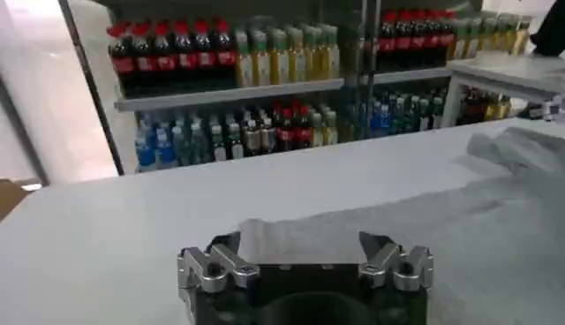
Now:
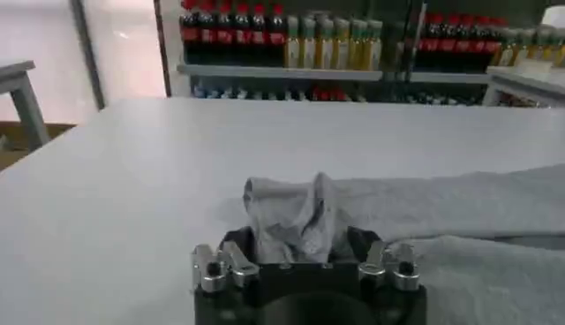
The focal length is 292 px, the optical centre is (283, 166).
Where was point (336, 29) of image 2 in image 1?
[290, 40]
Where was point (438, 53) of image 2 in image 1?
[396, 52]
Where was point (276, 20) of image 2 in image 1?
[223, 38]
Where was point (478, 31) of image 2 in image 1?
[431, 25]
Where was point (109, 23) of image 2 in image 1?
[24, 57]
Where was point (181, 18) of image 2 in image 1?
[110, 48]
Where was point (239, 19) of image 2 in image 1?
[180, 42]
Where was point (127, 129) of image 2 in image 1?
[33, 266]
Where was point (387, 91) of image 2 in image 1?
[352, 97]
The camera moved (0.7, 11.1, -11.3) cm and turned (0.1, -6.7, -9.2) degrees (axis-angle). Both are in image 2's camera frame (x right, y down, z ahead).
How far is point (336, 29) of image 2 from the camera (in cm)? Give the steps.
Same point in image 1: (290, 40)
Lens distortion: small
With the camera's turn undone = (290, 40) rotated by (-0.1, 6.7, 9.2) degrees = (345, 44)
Parallax in y = 44 - 29 = 15 px
Pixels from centre = 44 - 166 = -122 px
Depth = (focal length * move down - pixels from centre * move ahead) / parallax = (292 * 11.1 - (-122) * (-11.3)) / 15 = (3241.2 - 1378.6) / 15 = 1862.6 / 15 = 124.2 cm
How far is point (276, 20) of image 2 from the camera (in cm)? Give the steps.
Same point in image 1: (223, 38)
Lens distortion: small
With the camera's turn undone = (223, 38) rotated by (-0.1, 6.7, 9.2) degrees = (279, 35)
Parallax in y = 35 - 20 = 15 px
Pixels from centre = 35 - 166 = -131 px
Depth = (focal length * move down - pixels from centre * move ahead) / parallax = (292 * 11.1 - (-131) * (-11.3)) / 15 = (3241.2 - 1480.3) / 15 = 1760.9 / 15 = 117.4 cm
